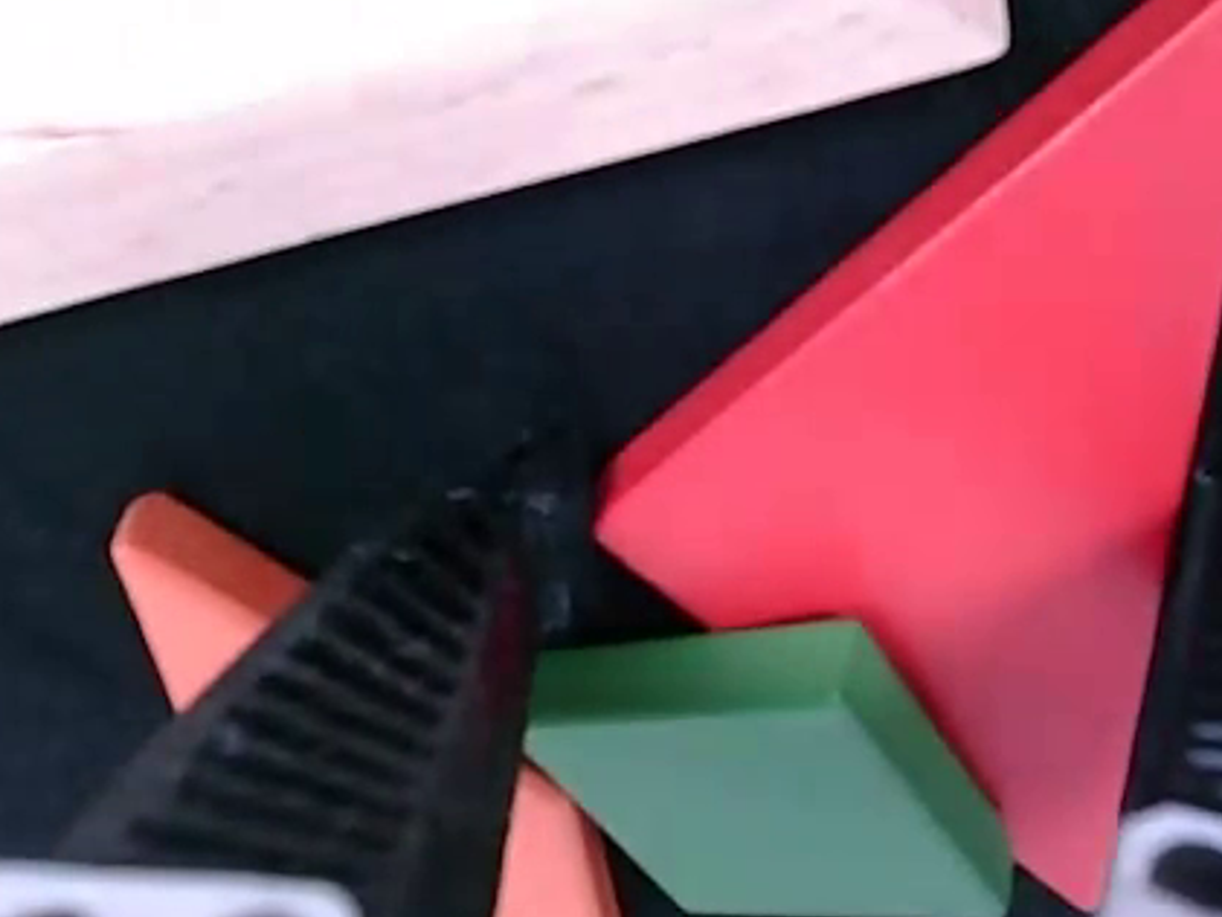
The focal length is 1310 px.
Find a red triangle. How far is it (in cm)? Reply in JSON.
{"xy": [1014, 393], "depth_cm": 10.9}
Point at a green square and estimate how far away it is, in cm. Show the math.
Position in the image: (770, 761)
Opposite edges: (547, 771), (968, 771)
Apparent span = 968 - 547 = 421 px
Real span ≈ 3.9 cm
Depth = focal length · real span / apparent span = 1310 · 3.9 / 421 = 12.1 cm
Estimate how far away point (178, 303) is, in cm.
11.4
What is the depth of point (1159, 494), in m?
0.113
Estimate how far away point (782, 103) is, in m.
0.096
